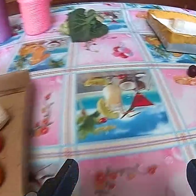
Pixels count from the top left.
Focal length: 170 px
What distance separates the brown cardboard tray at (12, 96) from the camera in centimetres?
About 25.4 centimetres.

what's the real distance the brown cardboard tray at (12, 96) to the pink knitted jar at (34, 9)
I need it in centimetres.
About 23.4 centimetres.

The pink knitted jar at (34, 9) or pixel (62, 192), which one's closer?
Pixel (62, 192).

Measure how far pixel (155, 48) and pixel (62, 192) are from each other. I need it in centimetres.
About 33.7 centimetres.

